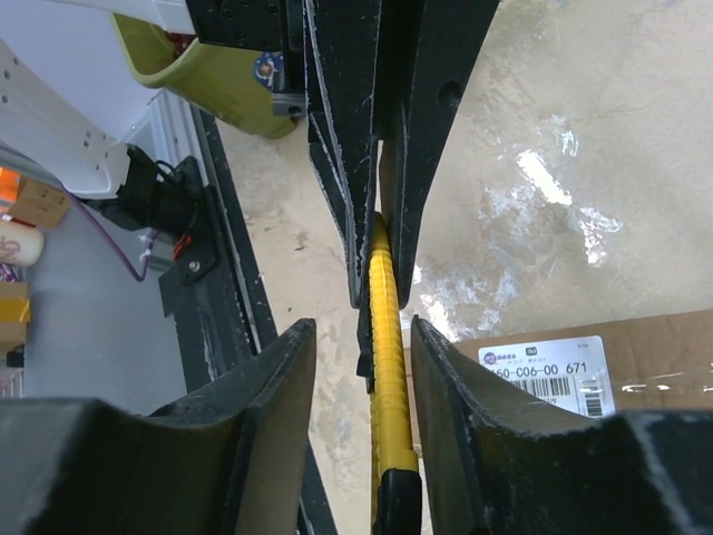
What's the distance from my viewpoint to the point at (361, 211)? Tell me briefly. Answer: The distance between the lens and the point at (361, 211) is 6 inches.
Quick one: depth of the point at (612, 245)? Tell me briefly. Answer: The z-distance from the camera to the point at (612, 245) is 13 inches.
Find the depth of the point at (546, 250). Tell me briefly. Answer: From where the picture was taken, the point at (546, 250) is about 14 inches away.
